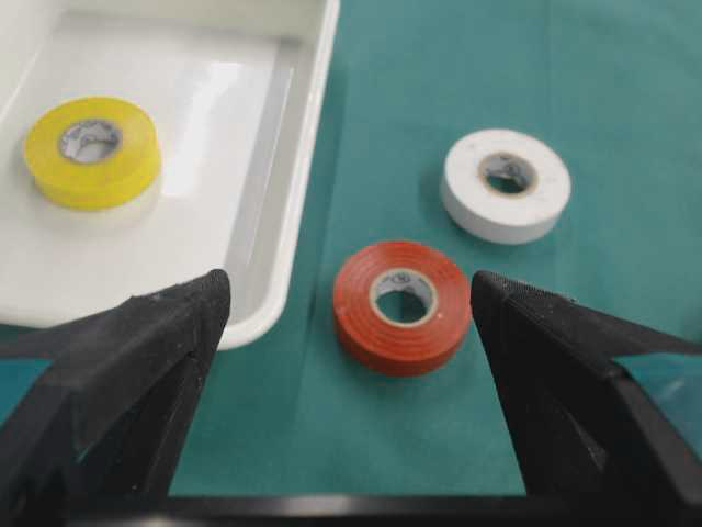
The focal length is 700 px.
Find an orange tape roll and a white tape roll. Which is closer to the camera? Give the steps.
Orange tape roll: pixel (396, 348), depth ≈ 34.7 cm
White tape roll: pixel (506, 187), depth ≈ 43.5 cm
Comparison: 34.7 < 43.5
Closer: orange tape roll
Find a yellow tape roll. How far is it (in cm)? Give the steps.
Position in the image: (91, 150)
Opposite edges: (29, 166), (156, 141)
Span in pixels = √((156 − 29)² + (166 − 141)²) = 129 px
True span ≈ 7.2 cm
Distance = focal length × true span ÷ span in pixels = 700 × 7.2 ÷ 129 = 39.1 cm
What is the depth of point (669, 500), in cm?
8.5
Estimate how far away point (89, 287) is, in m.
0.38
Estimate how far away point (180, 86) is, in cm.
46.6
